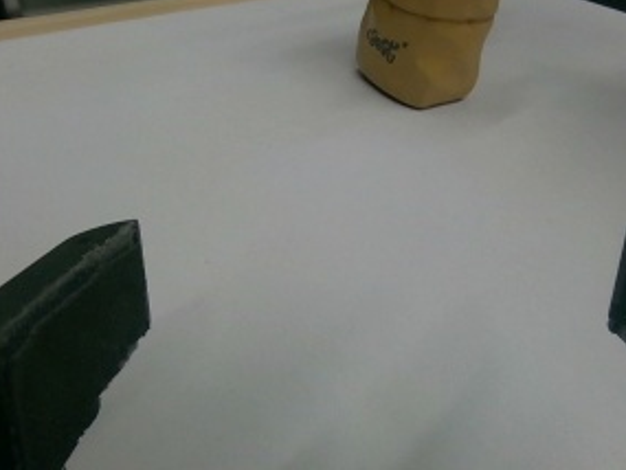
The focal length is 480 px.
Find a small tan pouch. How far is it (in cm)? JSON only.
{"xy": [427, 20], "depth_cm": 27.3}
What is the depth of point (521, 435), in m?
0.15
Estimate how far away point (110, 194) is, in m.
0.21
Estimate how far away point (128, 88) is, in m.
0.29
